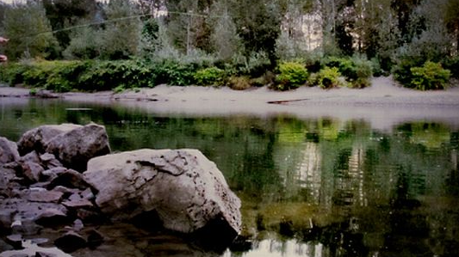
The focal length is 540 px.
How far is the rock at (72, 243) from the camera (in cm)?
524.2
